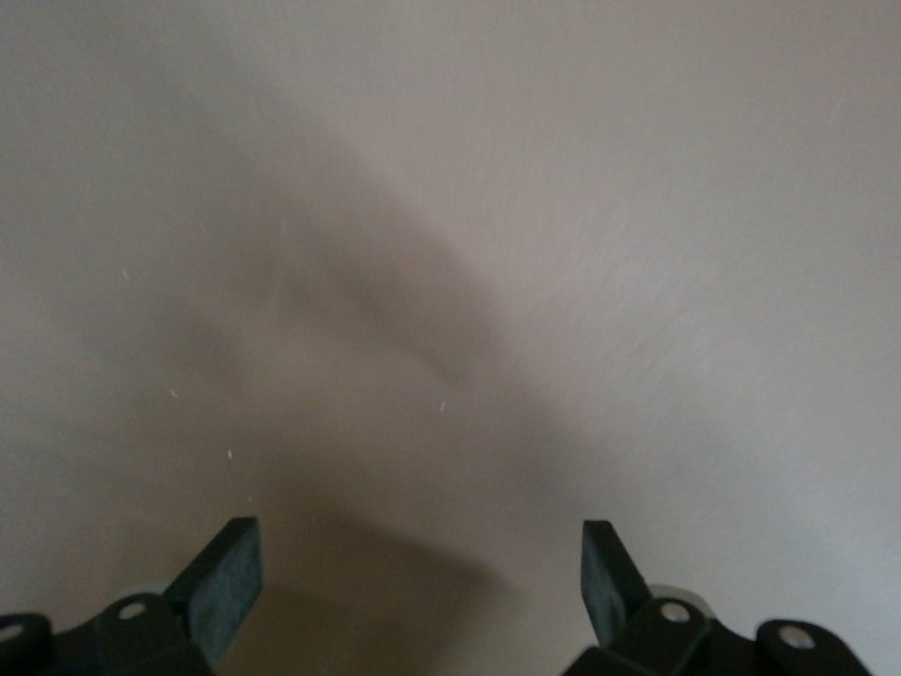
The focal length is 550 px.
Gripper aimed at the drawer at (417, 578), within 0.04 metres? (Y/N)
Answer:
N.
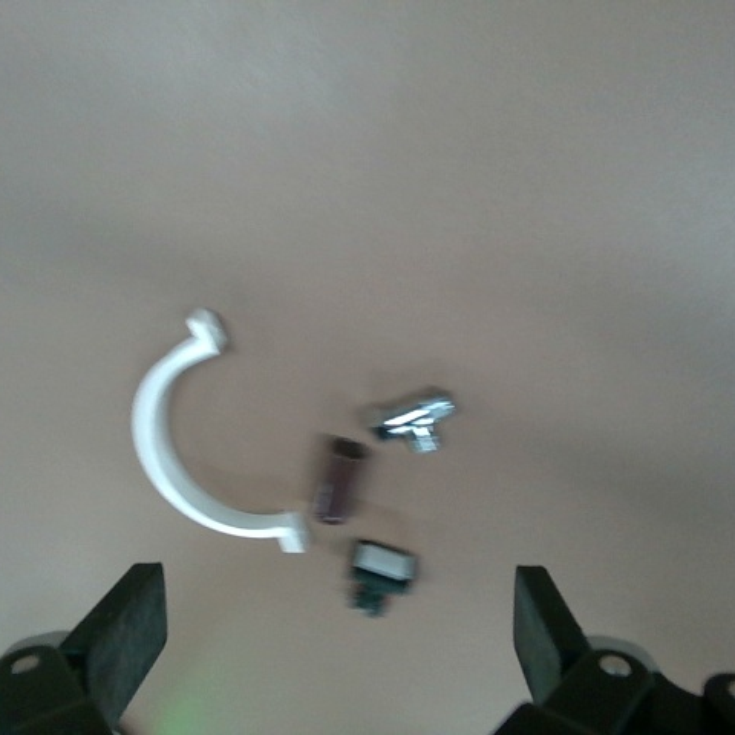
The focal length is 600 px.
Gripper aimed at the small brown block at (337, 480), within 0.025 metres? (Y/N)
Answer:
N.
